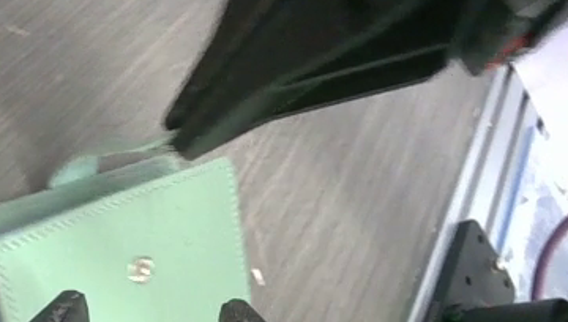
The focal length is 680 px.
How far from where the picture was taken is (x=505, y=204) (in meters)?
0.54

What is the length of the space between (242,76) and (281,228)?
0.16 meters

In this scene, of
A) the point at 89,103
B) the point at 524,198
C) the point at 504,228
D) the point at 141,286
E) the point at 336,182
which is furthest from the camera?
the point at 524,198

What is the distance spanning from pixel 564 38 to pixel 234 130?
0.49 meters

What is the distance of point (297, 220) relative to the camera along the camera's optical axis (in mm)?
338

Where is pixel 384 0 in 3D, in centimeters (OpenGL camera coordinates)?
(1.8, 3.0, -13.9)

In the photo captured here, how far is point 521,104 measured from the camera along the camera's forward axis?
24.74 inches

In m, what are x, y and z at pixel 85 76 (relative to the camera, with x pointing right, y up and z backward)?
(-0.076, 0.033, -0.258)

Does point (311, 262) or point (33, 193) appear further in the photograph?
point (311, 262)

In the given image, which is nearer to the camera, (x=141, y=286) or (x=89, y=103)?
(x=141, y=286)

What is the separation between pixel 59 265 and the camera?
0.19 m

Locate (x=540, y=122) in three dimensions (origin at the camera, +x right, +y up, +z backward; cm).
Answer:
(22.0, 3.1, -65.1)

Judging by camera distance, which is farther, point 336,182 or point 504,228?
point 504,228

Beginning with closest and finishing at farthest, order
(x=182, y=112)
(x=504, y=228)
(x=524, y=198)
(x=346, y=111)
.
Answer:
(x=182, y=112) → (x=346, y=111) → (x=504, y=228) → (x=524, y=198)

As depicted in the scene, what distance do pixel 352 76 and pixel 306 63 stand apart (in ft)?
0.14

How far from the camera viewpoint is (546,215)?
595 millimetres

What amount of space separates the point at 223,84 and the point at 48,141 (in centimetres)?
8.8

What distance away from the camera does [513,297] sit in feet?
1.59

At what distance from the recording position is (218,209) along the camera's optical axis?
0.24 metres

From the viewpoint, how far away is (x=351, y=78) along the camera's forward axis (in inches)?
7.95

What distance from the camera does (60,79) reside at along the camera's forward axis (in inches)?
9.76

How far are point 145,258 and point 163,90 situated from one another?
3.82 inches
